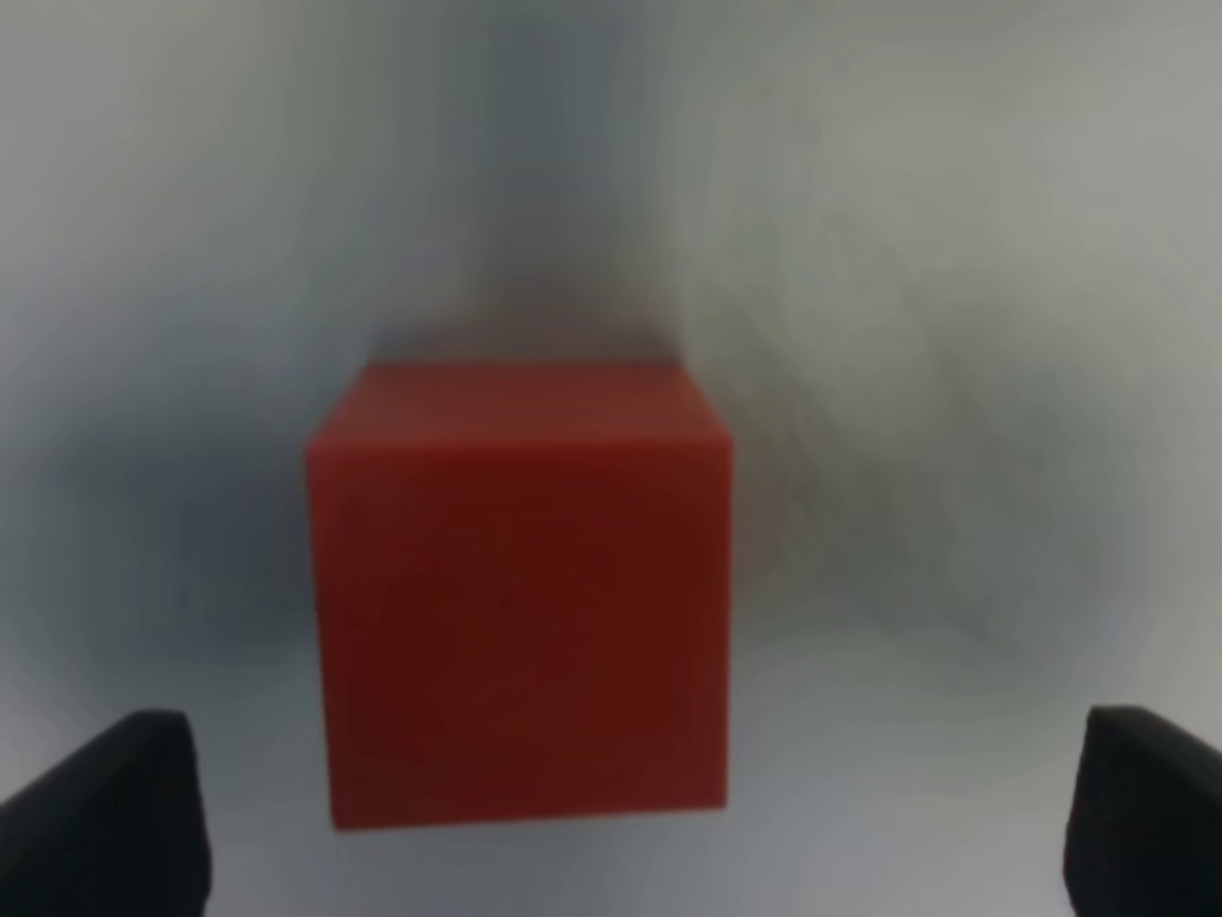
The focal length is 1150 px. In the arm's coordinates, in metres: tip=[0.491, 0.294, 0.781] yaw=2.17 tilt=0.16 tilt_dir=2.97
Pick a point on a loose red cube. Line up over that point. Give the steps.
Loose red cube: pixel (518, 593)
Spot straight below the gripper: (653, 748)
Gap right in the picture: about -0.014 m
Gap up in the picture: about 0.020 m
Picture right, in the arm's axes = (cos(yaw), sin(yaw)) = (cos(2.17), sin(2.17)) = (-0.564, 0.826)
Picture up, in the arm's axes = (-sin(yaw), cos(yaw)) = (-0.826, -0.564)
Move = gap right * picture right + gap up * picture up = -0.014 * (-0.564, 0.826) + 0.020 * (-0.826, -0.564) = (-0.009, -0.023) m
Goal = tip + move = (0.491, 0.294) + (-0.009, -0.023) = (0.482, 0.271) m
Distance to move = sqrt((-0.009)^2 + (-0.023)^2) = 0.025 m
Lined up before moving (within 0.02 m)? 0.025 >= 0.02, so no
